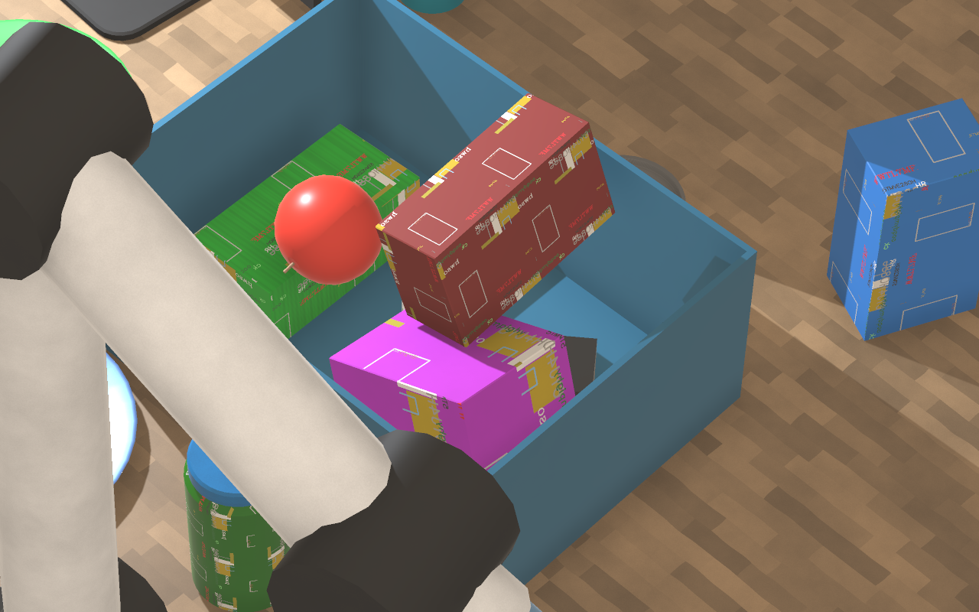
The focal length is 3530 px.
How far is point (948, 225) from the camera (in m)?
2.62
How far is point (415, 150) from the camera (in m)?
2.78
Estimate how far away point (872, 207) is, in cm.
260.4
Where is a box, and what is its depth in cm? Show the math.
Position in the image: (496, 219)
Opposite edges: (403, 302), (591, 132)
Size in the image = sqrt((591 - 403)^2 + (302 - 132)^2) = 253 px
True size ≈ 18.2 cm
Depth = focal length * true size / size in the image = 3530 * 18.2 / 253 = 253.9 cm
